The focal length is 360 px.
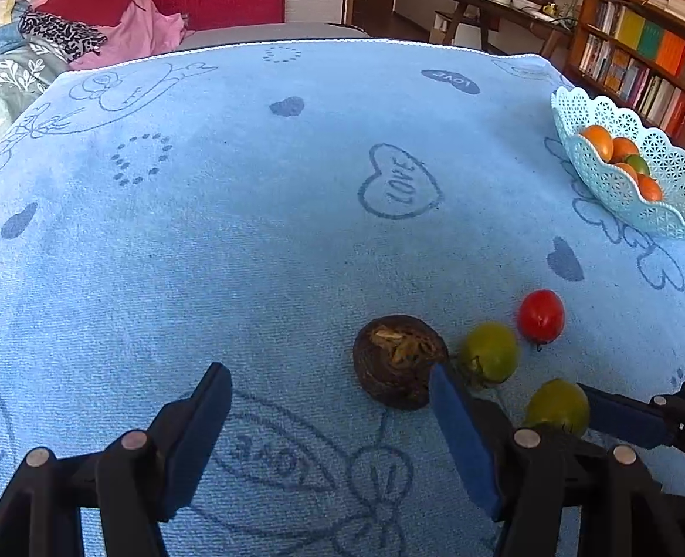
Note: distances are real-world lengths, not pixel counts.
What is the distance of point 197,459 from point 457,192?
224 millimetres

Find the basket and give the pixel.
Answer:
[634,174]

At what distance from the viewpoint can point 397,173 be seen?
24.1cm

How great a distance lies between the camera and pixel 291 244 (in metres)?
0.19

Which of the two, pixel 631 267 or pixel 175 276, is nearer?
pixel 175 276

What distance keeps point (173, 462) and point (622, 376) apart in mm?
225

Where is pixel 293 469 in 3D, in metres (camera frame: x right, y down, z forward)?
(-0.019, 0.075, 0.126)

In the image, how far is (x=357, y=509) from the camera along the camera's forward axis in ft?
0.39

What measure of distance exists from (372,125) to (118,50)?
125.6 cm

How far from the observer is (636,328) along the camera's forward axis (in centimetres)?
18.0

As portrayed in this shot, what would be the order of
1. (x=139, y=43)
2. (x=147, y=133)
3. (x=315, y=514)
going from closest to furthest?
1. (x=315, y=514)
2. (x=147, y=133)
3. (x=139, y=43)

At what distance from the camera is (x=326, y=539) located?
110mm

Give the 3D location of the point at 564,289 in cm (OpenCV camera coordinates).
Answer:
(13.9, 0.7, 19.5)

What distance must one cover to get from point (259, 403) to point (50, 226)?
0.599 feet

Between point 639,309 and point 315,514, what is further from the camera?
point 639,309

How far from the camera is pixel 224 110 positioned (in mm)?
272

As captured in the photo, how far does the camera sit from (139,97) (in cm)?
28.1

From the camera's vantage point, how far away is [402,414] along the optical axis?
0.14 m

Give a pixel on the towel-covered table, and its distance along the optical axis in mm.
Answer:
(217, 238), 188 mm

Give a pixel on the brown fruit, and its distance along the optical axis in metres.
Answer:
(399, 360), 0.136 metres
